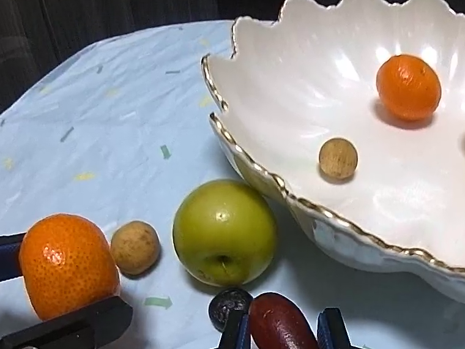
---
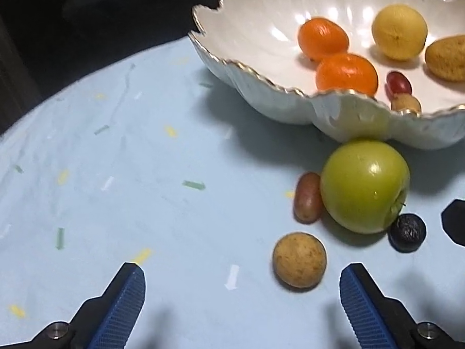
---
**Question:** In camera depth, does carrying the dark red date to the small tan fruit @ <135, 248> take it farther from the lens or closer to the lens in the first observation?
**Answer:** Farther.

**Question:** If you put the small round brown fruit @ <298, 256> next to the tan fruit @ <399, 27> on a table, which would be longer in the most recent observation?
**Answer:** The tan fruit.

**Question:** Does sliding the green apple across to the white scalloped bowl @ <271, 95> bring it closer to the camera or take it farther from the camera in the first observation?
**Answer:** Farther.

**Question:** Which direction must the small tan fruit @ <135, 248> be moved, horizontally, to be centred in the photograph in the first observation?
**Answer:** Right.

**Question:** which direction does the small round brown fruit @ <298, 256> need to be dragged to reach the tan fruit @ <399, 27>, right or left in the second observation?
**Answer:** Right.

